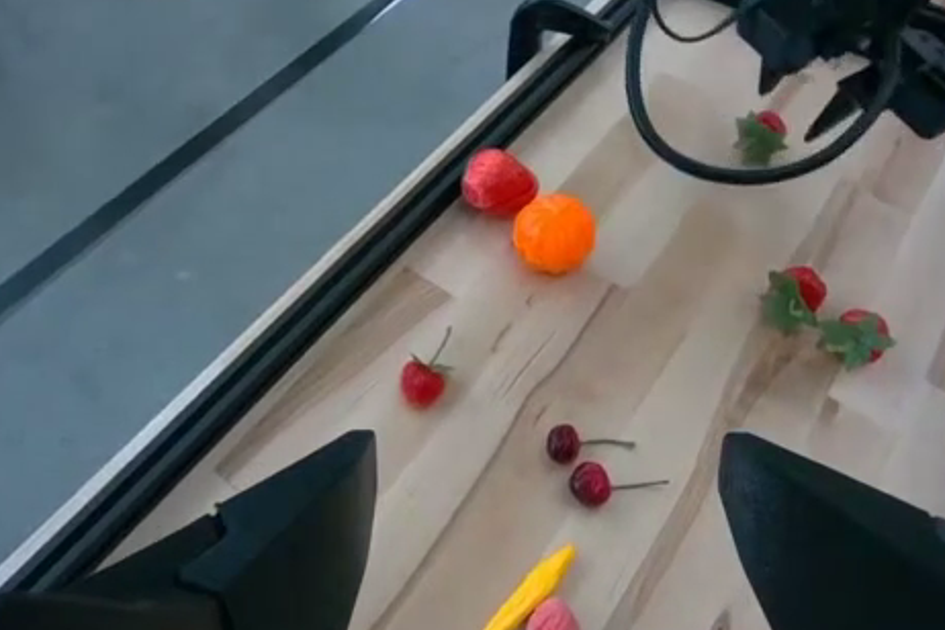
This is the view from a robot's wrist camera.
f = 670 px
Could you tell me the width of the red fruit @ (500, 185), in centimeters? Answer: 4.7 centimeters.
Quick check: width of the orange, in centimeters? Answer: 5.1 centimeters.
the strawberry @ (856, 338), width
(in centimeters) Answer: 3.6 centimeters.
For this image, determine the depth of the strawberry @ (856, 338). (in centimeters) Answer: 38.3 centimeters.
